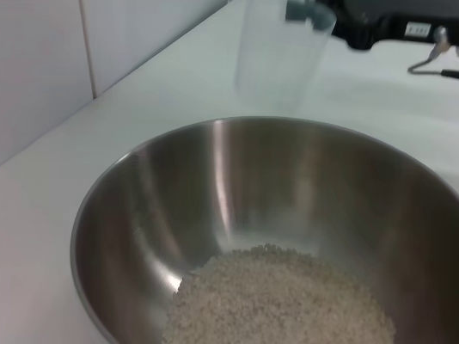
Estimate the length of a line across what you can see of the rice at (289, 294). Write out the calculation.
True size ≈ 12.6 cm
Endpoints: (177, 294), (370, 294)
Size in pixels = 370 - 177 = 193 px
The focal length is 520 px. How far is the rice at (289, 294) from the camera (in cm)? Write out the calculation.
Depth = focal length · true size / size in pixels = 520 · 12.6 / 193 = 33.9 cm
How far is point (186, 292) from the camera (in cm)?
35.3
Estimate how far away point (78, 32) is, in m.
0.528
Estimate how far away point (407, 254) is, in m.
0.327
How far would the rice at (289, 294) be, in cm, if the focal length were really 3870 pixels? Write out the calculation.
Depth = focal length · true size / size in pixels = 3870 · 12.6 / 193 = 252.7 cm
